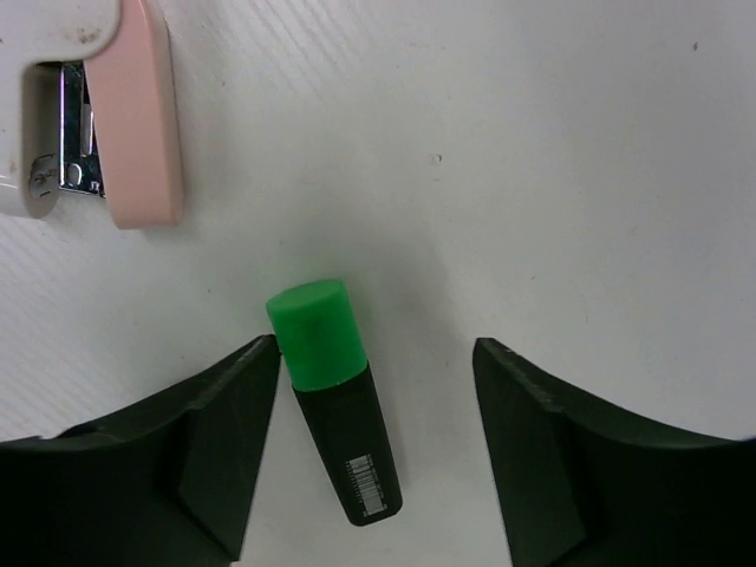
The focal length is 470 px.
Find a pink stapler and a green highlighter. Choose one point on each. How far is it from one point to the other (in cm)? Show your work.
Pink stapler: pixel (88, 103), depth ≈ 10.9 cm
Green highlighter: pixel (311, 315), depth ≈ 14.6 cm
Difference in the image plane ≈ 7.1 cm
Depth difference = 14.6 − 10.9 = 3.7 cm
Straight-line distance = √(difference in the image plane² + depth difference²) = √(7.1² + 3.7²) = 8.0 cm
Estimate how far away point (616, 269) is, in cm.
18.3
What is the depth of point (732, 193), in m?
0.182
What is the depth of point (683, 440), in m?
0.065
